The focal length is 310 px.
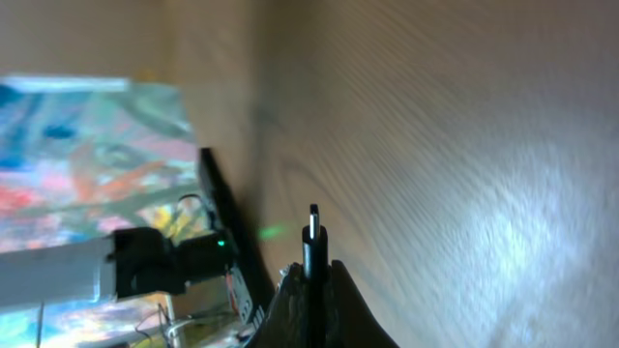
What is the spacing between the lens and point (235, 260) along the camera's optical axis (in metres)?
0.414

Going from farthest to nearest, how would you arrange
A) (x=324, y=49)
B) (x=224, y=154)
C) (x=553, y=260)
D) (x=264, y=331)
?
(x=224, y=154) > (x=324, y=49) > (x=553, y=260) > (x=264, y=331)

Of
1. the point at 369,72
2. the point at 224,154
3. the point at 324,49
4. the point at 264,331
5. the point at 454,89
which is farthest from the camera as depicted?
the point at 224,154

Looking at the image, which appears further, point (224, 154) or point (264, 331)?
point (224, 154)

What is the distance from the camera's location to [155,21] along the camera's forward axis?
2.285 ft

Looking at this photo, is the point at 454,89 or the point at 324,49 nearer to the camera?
the point at 454,89

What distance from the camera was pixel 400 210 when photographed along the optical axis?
0.193 meters

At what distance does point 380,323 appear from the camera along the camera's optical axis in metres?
0.222

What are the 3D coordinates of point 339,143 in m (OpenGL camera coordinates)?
(0.025, 0.022, -0.237)

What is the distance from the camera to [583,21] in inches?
4.30

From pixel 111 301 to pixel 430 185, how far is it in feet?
1.143

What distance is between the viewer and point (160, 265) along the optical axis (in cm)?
37.6

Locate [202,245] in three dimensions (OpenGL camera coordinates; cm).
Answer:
(-13.9, -9.7, -42.1)

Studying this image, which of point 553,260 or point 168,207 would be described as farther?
point 168,207

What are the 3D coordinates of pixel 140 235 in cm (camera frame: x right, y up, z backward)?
(-20.6, -7.8, -38.8)

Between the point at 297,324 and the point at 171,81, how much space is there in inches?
33.34

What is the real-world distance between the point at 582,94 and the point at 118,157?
3.351ft

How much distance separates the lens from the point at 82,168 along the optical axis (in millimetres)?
878

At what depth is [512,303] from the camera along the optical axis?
14.2 cm

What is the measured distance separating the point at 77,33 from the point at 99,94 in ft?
0.511

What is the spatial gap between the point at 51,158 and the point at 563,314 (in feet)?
3.411

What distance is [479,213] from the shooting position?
150 mm

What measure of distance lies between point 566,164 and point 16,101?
37.68 inches
